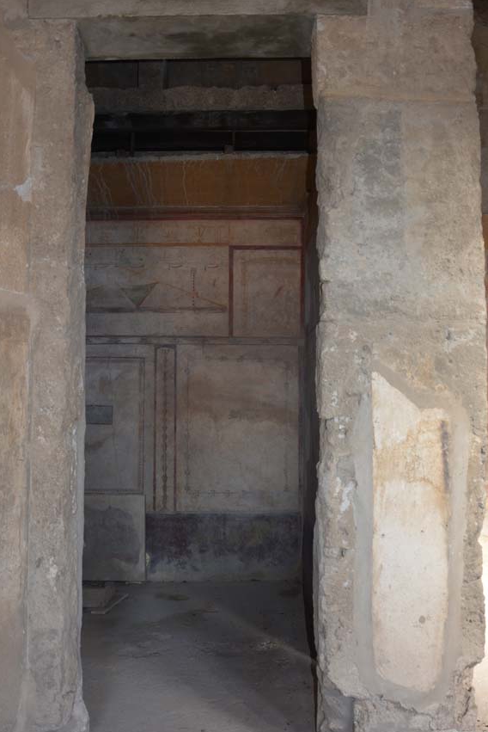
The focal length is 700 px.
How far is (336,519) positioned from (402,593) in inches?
12.2

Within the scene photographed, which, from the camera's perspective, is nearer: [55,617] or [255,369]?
[55,617]

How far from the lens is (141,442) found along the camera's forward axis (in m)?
5.01

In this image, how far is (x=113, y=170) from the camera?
490 centimetres

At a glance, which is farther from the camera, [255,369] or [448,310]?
[255,369]

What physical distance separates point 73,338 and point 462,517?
4.63 feet

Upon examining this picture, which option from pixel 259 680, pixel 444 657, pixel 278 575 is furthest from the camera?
pixel 278 575

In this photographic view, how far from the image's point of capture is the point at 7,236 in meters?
2.32

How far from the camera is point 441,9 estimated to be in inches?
92.2

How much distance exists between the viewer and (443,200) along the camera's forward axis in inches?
91.0

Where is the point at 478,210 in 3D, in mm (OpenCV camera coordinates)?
(770, -512, 2304)

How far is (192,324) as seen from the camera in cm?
507

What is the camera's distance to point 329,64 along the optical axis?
2322mm

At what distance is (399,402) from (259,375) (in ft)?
9.23

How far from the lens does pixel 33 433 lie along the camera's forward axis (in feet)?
7.55

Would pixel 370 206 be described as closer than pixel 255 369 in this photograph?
Yes

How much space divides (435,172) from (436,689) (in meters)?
1.67

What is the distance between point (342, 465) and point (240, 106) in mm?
2952

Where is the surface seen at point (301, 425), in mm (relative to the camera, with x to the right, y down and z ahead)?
(411, 426, 5015)

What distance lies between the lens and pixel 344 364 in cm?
228

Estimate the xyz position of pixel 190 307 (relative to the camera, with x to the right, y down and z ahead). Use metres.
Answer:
(-0.39, -0.43, 5.07)

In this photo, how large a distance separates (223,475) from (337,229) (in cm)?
301

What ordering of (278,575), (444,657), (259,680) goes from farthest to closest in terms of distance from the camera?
(278,575)
(259,680)
(444,657)
